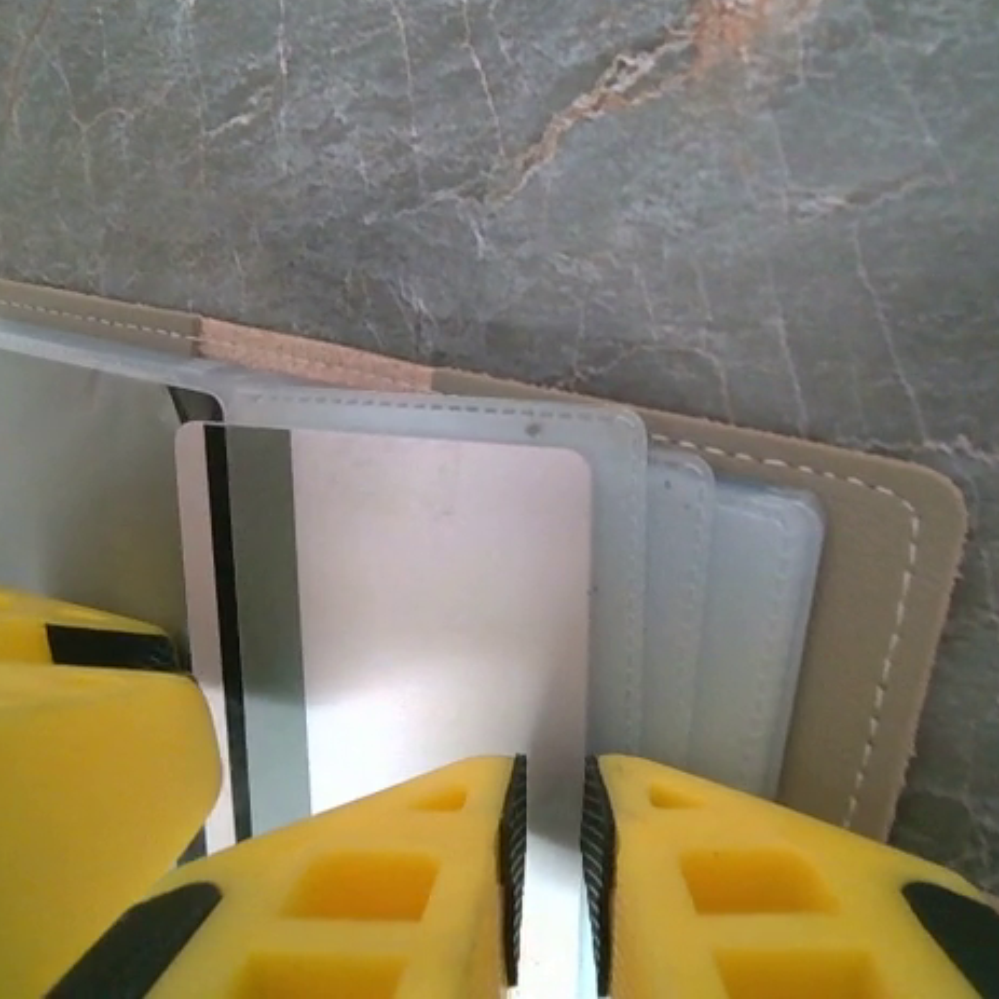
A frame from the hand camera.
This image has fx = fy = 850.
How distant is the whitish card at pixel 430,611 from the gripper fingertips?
25 mm
